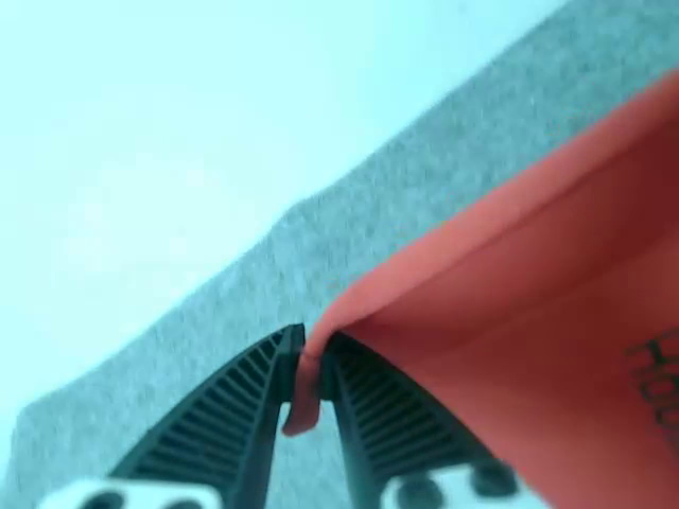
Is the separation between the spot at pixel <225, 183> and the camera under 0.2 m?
Nope.

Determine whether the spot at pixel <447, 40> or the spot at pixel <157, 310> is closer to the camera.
spot at pixel <447, 40>

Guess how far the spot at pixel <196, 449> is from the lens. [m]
0.086

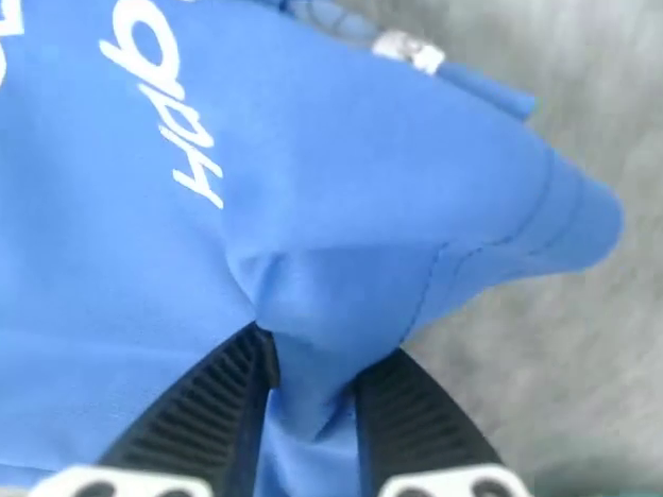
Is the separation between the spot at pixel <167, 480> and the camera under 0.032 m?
Nope.

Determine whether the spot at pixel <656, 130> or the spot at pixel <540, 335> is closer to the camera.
spot at pixel <656, 130>

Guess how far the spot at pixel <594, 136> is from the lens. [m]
0.140

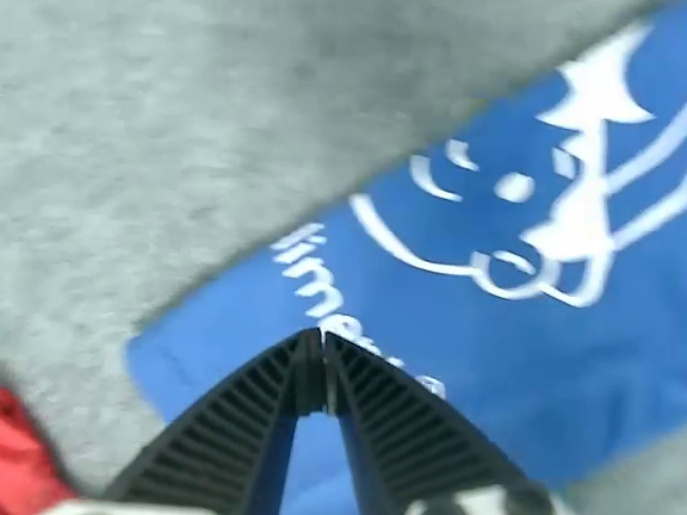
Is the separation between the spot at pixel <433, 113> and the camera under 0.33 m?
Yep.

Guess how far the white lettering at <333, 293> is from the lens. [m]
0.215

